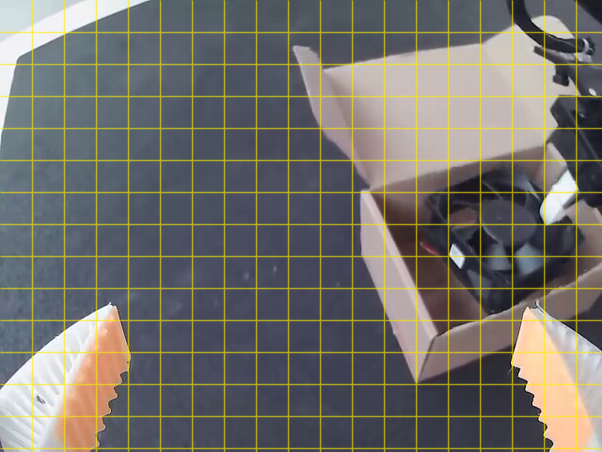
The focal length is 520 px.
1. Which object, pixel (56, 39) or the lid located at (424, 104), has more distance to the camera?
Pixel (56, 39)
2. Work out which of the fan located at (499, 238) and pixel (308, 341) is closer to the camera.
The fan located at (499, 238)
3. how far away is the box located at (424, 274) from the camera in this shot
About 43.8 cm
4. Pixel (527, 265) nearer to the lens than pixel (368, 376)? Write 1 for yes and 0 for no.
1
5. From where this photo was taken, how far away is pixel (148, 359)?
About 40.5 cm
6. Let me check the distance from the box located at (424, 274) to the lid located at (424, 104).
About 14.4 cm
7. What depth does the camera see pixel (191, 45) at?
About 66.9 cm
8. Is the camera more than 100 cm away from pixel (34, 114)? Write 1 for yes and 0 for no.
0
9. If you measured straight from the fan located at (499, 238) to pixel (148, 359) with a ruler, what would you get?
About 29.6 cm
